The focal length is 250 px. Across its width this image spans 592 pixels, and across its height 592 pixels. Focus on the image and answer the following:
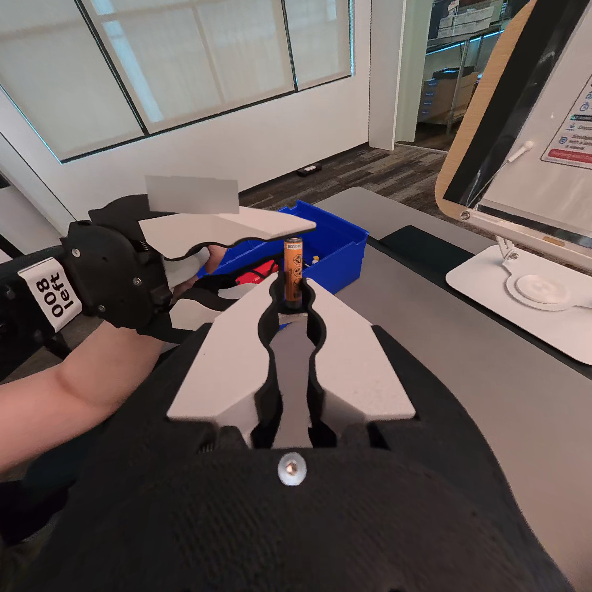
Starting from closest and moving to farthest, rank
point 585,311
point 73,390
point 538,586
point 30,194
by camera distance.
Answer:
point 538,586
point 73,390
point 585,311
point 30,194

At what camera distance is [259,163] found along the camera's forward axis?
2728mm

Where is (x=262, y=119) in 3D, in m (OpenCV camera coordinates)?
(-0.336, -1.790, 2.518)

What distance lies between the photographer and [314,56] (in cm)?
249.5

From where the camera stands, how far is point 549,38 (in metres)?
0.258

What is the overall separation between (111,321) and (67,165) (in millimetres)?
2721

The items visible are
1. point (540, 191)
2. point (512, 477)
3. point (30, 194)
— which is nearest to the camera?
point (512, 477)

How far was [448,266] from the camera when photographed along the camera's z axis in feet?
1.547

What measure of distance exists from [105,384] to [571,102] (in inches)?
24.22

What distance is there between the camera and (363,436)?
5.9cm

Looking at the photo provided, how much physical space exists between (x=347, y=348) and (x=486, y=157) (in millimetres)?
384

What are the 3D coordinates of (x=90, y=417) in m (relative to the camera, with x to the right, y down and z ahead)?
(-0.271, 0.160, 0.328)

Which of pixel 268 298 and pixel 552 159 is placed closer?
pixel 268 298

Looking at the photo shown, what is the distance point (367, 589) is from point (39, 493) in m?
0.660

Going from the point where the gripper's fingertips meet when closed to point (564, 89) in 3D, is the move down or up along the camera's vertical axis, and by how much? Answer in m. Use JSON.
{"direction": "up", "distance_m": 0.199}

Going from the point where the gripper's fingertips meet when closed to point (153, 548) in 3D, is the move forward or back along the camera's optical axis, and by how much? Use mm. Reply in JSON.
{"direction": "back", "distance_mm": 113}

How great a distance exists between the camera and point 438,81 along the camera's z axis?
108.71 inches

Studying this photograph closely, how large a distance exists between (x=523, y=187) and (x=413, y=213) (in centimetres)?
33.1

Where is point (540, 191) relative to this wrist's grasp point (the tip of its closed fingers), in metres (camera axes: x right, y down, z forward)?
(0.280, -0.105, 0.129)

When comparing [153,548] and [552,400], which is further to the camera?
[552,400]

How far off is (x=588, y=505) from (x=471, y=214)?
323 mm

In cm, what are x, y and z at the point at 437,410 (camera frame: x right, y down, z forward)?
(3.7, 3.0, 6.5)

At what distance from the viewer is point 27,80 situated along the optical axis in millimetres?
1734

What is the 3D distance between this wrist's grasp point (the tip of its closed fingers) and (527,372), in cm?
35.9

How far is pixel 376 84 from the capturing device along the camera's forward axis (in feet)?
9.086

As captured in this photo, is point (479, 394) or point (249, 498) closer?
point (249, 498)

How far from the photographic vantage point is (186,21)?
1.952 metres
